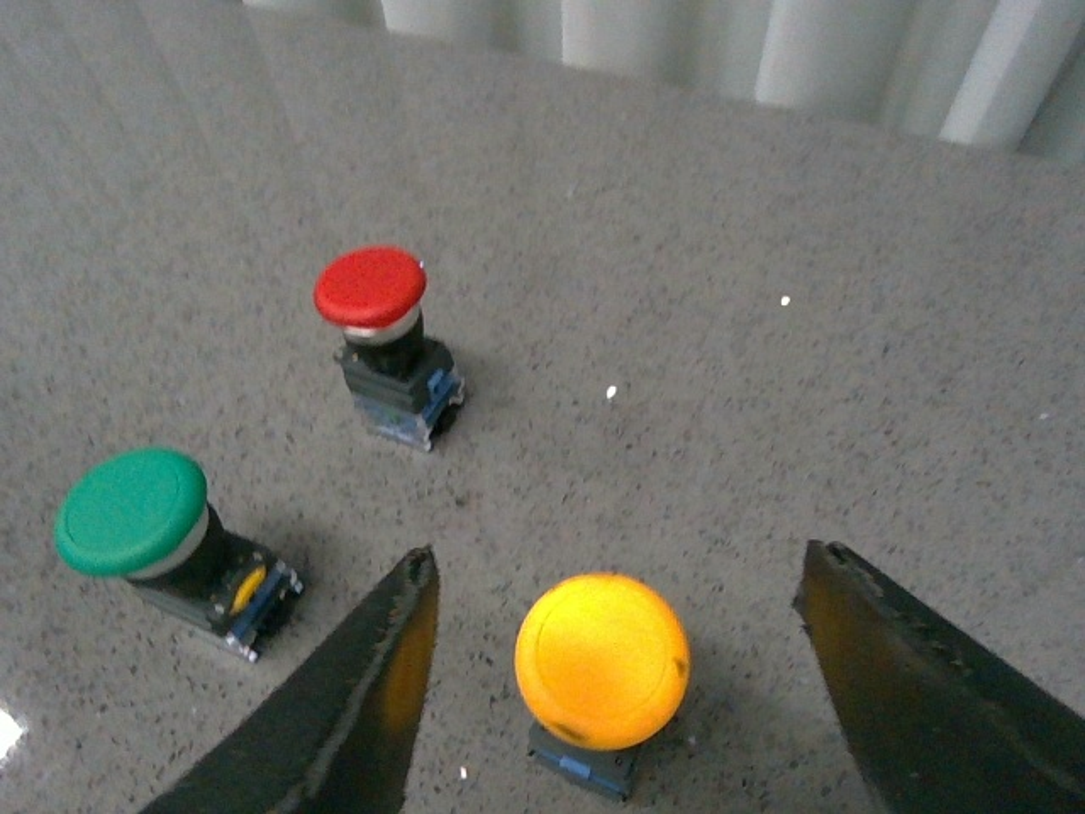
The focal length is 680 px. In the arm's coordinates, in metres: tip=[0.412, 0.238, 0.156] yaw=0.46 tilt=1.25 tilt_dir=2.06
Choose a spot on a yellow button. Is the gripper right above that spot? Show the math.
Yellow button: pixel (602, 662)
Where the gripper would land: (598, 696)
Offset right in the picture ~ 0.001 m
Offset up in the picture ~ 0.007 m
Picture right, in the arm's axes = (cos(yaw), sin(yaw)) = (cos(0.46), sin(0.46)) = (0.896, 0.444)
Picture up, in the arm's axes = (-sin(yaw), cos(yaw)) = (-0.444, 0.896)
Move = offset right * picture right + offset up * picture up = 0.001 * (0.896, 0.444) + 0.007 * (-0.444, 0.896) = (-0.002, 0.007) m
New position = tip + move = (0.412, 0.238) + (-0.002, 0.007) = (0.410, 0.245) m
Length of the move = sqrt((-0.002)**2 + 0.007**2) = 0.007 m
Lined up (within 0.02 m)? 0.007 < 0.02, so yes
